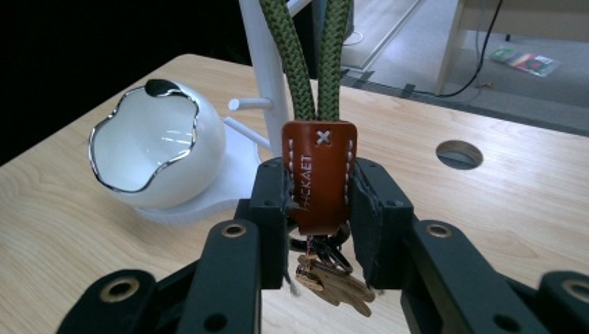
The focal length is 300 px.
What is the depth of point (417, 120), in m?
0.397
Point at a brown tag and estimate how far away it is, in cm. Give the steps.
Pixel: (317, 142)
Edges: (319, 121), (319, 234)
Size in the image = 234 - 121 = 113 px
Physical size ≈ 3.6 cm
Depth = focal length · physical size / size in the image = 300 · 3.6 / 113 = 9.6 cm
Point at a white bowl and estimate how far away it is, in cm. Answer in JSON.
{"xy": [156, 144], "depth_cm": 35.3}
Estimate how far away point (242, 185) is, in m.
0.334
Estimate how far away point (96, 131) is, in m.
0.311
